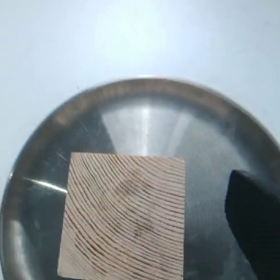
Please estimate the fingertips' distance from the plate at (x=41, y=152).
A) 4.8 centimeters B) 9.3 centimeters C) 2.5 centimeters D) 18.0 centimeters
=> D)
